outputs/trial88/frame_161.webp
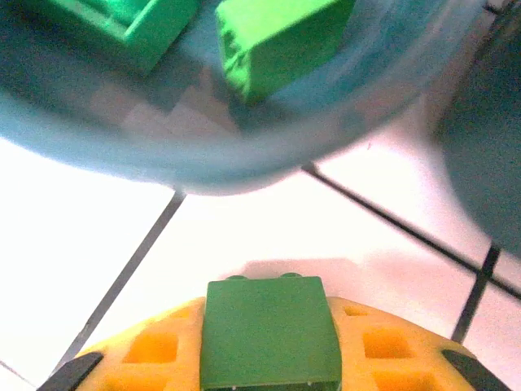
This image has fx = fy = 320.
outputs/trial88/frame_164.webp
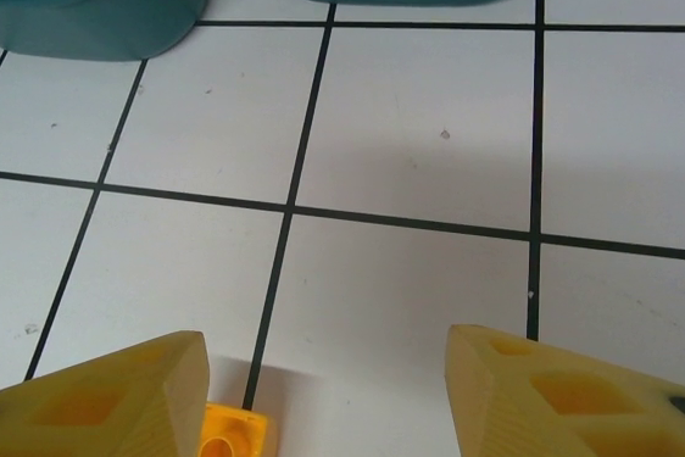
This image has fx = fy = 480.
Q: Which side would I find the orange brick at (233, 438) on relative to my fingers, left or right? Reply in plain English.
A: I'm going with left.
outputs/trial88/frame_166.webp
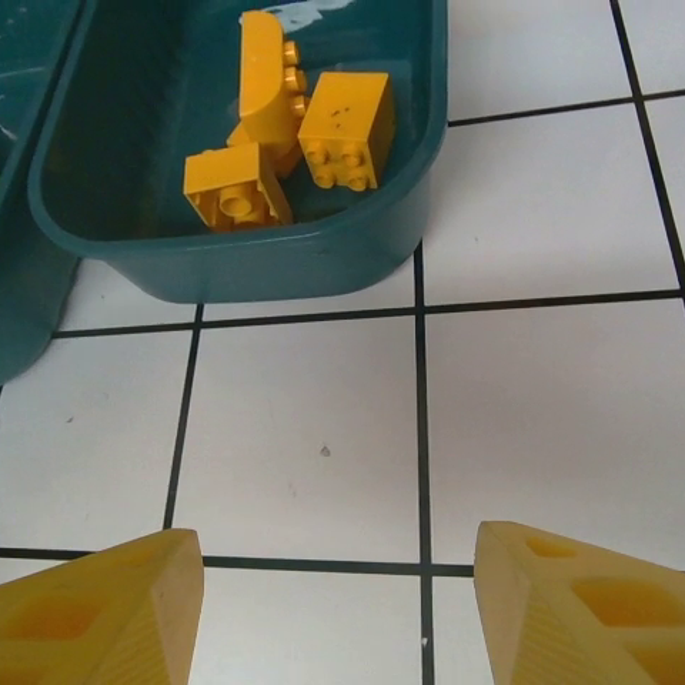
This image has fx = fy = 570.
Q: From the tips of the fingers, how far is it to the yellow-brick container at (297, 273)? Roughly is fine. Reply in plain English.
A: Looks like 14 cm.
